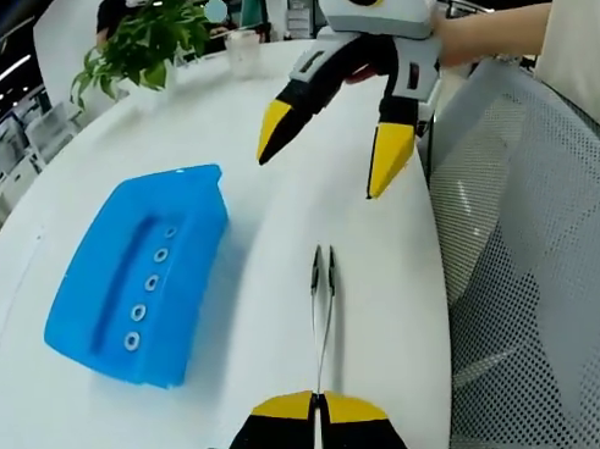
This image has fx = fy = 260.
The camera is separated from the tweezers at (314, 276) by 17.9 centimetres.
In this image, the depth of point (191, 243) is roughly 16.2 centimetres.
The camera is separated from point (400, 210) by 22.1 centimetres.
